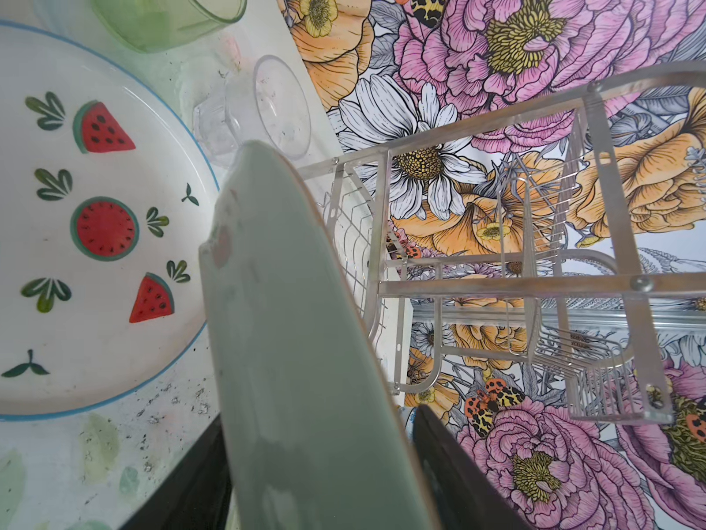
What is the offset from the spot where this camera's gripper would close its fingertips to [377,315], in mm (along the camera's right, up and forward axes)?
(30, 7, 175)

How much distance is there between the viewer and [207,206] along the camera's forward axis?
259mm

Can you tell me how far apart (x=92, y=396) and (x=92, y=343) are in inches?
1.17

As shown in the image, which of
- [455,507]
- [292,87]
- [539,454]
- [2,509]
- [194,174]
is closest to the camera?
[455,507]

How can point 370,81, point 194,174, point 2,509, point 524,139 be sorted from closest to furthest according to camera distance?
point 2,509 < point 194,174 < point 370,81 < point 524,139

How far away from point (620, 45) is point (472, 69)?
0.174 metres

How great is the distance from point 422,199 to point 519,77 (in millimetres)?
267

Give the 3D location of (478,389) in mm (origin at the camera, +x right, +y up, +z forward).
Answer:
(348, -325, 879)

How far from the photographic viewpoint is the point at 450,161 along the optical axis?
587mm

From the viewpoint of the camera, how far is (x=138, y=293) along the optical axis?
204mm

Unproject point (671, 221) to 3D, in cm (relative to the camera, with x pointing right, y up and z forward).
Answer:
(59.1, 7.8, 60.8)

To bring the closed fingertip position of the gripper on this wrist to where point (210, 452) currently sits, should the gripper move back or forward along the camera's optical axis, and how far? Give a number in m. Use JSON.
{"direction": "back", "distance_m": 0.024}

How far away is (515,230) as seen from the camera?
691 millimetres

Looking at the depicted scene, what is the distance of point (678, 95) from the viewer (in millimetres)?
449

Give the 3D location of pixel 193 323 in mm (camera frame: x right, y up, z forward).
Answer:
(-133, -45, 237)

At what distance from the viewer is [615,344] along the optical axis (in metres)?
0.811

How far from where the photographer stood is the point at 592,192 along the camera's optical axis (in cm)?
59.0

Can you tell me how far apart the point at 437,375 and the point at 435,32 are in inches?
19.43

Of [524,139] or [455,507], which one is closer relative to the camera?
[455,507]

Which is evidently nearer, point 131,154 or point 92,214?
point 92,214

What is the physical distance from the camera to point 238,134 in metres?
0.250

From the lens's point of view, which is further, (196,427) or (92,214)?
(196,427)

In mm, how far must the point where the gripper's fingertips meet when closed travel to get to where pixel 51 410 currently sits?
166

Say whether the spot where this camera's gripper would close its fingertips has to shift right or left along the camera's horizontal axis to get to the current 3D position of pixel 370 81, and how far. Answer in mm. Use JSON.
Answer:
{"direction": "right", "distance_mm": 37}

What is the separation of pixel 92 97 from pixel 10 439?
0.662 ft

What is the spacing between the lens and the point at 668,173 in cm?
53.7

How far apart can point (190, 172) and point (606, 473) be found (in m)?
0.962
